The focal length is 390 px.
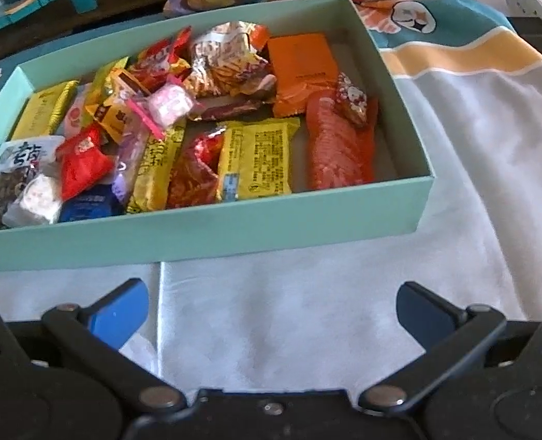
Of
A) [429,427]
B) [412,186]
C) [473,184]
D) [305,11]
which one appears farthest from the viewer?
[305,11]

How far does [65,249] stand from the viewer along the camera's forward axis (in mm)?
238

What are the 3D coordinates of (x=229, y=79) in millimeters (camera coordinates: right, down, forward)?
(-37, -124, 325)

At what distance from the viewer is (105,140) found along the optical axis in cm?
31.2

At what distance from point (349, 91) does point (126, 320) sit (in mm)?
242

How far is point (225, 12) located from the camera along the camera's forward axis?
13.23 inches

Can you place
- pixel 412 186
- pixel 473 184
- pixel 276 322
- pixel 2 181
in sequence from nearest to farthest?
pixel 412 186
pixel 276 322
pixel 473 184
pixel 2 181

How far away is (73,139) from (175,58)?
0.117 metres

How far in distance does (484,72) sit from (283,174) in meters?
0.248

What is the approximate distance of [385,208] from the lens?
220 mm

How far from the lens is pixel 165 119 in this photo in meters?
0.283

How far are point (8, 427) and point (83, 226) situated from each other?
0.627 feet

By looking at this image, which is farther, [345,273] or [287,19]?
[287,19]

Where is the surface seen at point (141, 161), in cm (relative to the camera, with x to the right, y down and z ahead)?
(-9.8, -4.3, 27.6)

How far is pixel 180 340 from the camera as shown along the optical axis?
0.750 ft

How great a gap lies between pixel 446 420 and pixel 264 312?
0.189m

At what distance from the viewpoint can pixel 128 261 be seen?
257 mm

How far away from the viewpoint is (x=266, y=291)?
0.241m

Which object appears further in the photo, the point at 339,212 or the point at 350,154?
the point at 350,154

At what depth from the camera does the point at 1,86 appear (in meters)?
0.438

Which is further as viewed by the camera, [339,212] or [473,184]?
[473,184]

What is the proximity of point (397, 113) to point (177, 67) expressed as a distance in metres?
0.193

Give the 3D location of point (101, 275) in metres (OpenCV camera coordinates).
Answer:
(-0.123, 0.042, 0.259)
